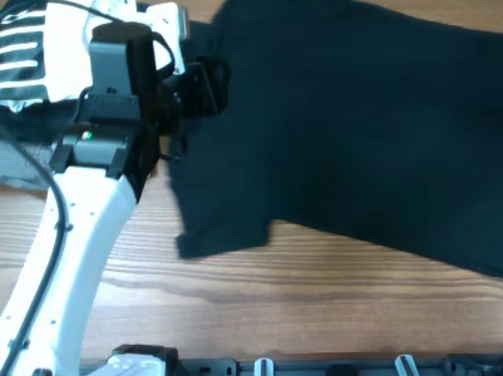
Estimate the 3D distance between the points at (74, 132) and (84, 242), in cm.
11.6
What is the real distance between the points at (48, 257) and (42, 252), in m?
0.009
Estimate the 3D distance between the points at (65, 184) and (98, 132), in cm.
6.0
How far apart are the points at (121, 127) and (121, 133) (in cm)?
1.2
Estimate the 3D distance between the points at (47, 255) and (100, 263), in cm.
4.7
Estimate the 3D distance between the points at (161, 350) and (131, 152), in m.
0.30
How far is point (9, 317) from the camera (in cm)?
42.4
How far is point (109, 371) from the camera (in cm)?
59.6
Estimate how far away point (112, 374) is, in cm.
58.8
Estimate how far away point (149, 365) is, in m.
0.65
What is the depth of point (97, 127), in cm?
53.0
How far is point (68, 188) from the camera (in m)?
0.49
